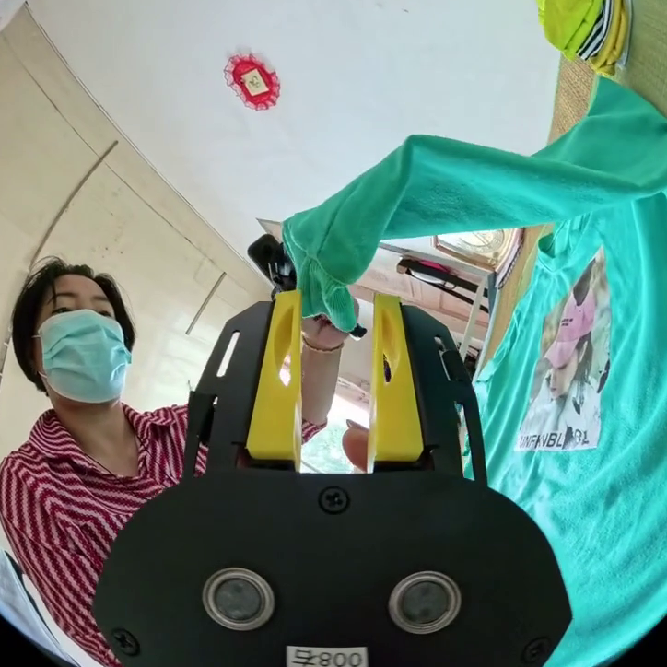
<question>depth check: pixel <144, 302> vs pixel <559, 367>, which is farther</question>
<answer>pixel <144, 302></answer>
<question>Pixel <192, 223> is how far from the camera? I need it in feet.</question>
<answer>7.6 feet</answer>
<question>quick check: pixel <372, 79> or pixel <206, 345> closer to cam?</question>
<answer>pixel <372, 79></answer>
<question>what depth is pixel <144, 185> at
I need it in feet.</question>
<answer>5.6 feet</answer>
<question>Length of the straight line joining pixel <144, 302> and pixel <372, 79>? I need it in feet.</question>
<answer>8.8 feet</answer>
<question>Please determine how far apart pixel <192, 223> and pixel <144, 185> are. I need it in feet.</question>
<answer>2.2 feet</answer>
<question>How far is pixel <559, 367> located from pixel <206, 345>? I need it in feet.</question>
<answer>11.4 feet</answer>
